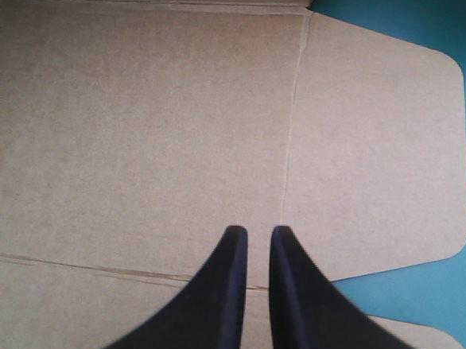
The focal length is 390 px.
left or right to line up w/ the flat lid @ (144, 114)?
left
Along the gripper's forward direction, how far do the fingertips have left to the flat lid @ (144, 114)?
0.137 m
